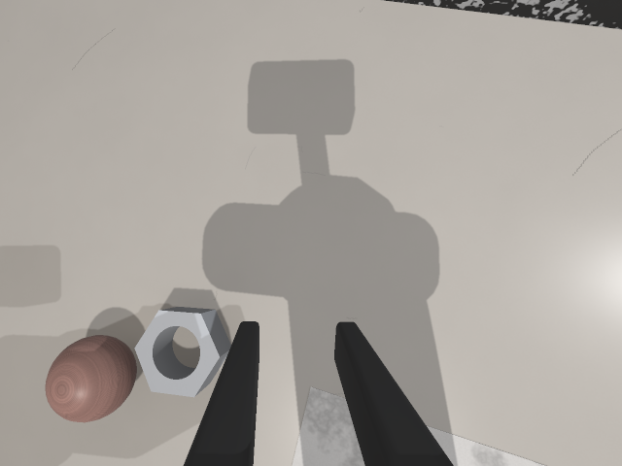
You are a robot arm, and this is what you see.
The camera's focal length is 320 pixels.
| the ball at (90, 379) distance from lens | 13.1cm |
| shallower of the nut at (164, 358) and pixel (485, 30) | the nut at (164, 358) |
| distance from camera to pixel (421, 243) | 16.8cm |
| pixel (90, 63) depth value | 19.4cm |
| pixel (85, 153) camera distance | 18.6cm |
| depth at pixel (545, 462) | 15.2cm |
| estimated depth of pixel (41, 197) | 18.3cm |
